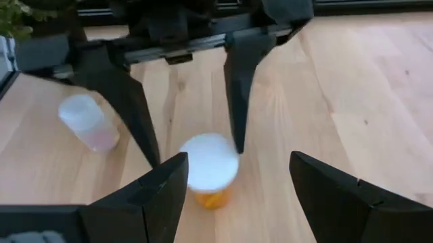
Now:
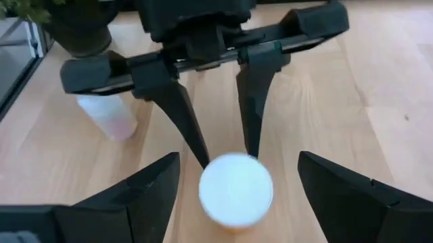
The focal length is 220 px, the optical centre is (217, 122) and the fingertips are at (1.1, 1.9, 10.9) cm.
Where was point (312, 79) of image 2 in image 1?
[284, 88]
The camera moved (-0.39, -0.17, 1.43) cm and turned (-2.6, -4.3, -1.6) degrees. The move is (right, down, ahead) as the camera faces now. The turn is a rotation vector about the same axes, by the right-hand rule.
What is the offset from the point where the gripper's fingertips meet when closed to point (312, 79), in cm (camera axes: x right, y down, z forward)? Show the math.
In image 1: (284, 88)
Lens distortion: small
With the camera's turn undone = (284, 88) rotated by (2.6, 4.3, 1.6) degrees = (304, 79)
Shift in x = 304 - 312 = -8 px, too small to triangulate
Depth by eye: about 26.0 cm
Right of the camera = (x - centre x) * depth / focal length = (312 - 217) * 26.0 / 220 = 11.2 cm
Down from the camera = (y - centre y) * depth / focal length = (79 - 122) * 26.0 / 220 = -5.1 cm
From the fingertips = (right, down, depth) - fingertips = (11.2, -5.1, 26.0) - (1.1, 1.9, 10.9) = (10.1, -7.0, 15.1) cm
Between the fingers? no
